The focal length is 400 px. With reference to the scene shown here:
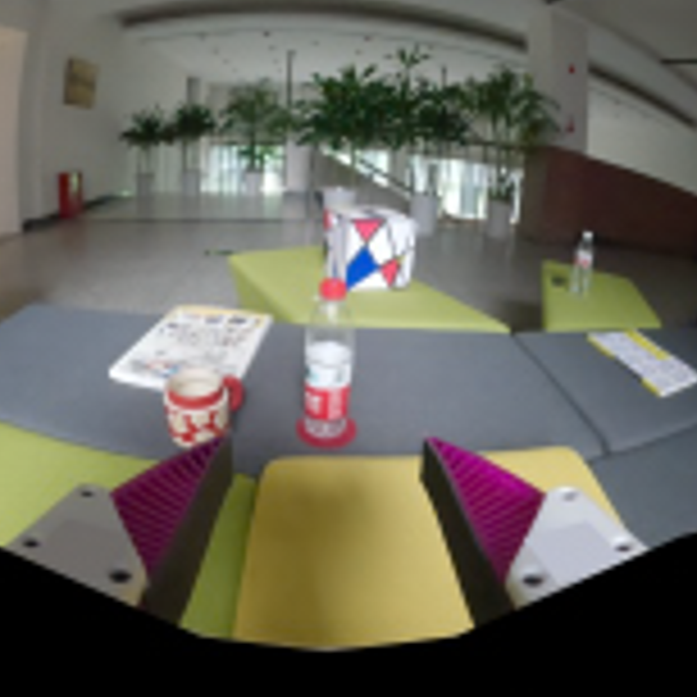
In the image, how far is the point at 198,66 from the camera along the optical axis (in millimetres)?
6042

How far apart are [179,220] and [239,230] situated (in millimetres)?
891

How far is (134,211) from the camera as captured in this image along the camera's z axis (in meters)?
4.385

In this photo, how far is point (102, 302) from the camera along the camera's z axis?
6.164ft

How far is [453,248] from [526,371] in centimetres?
303.0

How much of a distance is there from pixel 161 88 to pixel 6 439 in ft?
25.317

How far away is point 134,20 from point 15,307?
5.319 meters

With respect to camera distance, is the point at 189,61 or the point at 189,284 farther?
the point at 189,61

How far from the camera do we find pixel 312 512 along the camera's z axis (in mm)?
424

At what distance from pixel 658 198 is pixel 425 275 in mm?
4568

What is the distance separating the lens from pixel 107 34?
3492 mm

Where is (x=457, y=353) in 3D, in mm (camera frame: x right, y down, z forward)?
(238, 14, 851)

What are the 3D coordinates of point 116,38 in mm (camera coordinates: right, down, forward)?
(-3474, -4471, 3757)

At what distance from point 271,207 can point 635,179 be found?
508.5cm

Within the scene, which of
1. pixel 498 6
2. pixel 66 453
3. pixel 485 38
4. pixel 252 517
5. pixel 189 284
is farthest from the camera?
pixel 485 38

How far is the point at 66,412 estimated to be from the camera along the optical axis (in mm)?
528

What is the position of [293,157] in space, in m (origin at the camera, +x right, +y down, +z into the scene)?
(-0.700, -2.466, 4.721)

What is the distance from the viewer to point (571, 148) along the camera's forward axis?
378.6cm

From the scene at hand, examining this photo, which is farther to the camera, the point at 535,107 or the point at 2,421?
the point at 535,107

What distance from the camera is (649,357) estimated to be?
82.2 cm

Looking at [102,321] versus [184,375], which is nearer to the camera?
[184,375]

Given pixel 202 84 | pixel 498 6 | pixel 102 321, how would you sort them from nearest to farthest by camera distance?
pixel 102 321 < pixel 498 6 < pixel 202 84

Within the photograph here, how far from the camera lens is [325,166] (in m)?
4.990
